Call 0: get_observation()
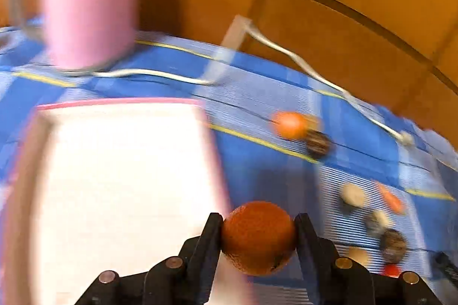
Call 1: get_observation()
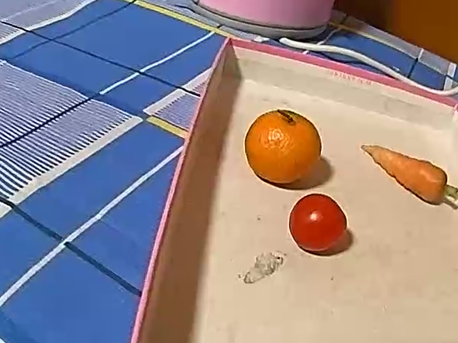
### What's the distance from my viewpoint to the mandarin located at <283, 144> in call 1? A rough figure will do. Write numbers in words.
Twenty-four centimetres

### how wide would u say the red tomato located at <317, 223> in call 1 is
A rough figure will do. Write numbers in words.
Three centimetres

